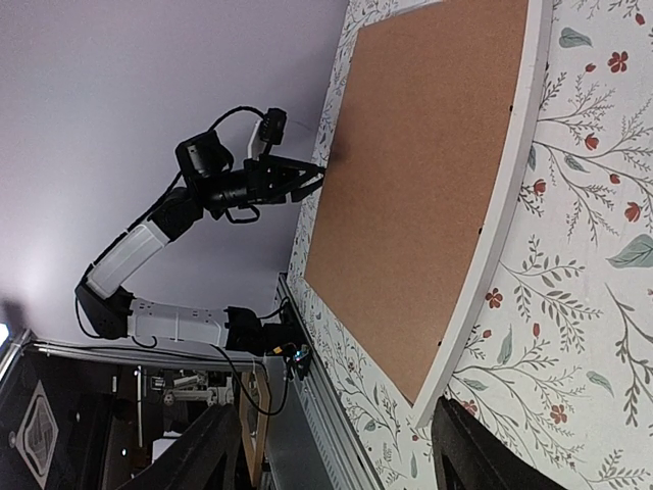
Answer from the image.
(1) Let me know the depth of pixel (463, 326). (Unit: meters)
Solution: Approximately 0.267 m.
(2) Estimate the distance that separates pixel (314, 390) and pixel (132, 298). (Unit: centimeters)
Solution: About 37.0 cm.
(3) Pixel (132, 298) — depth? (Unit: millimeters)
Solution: Approximately 556 mm.
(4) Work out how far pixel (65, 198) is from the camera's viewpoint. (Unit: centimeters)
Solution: Pixel (65, 198) sits about 64.3 cm away.
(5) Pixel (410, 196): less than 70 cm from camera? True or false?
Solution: True.
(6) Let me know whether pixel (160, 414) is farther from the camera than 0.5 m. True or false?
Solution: True.
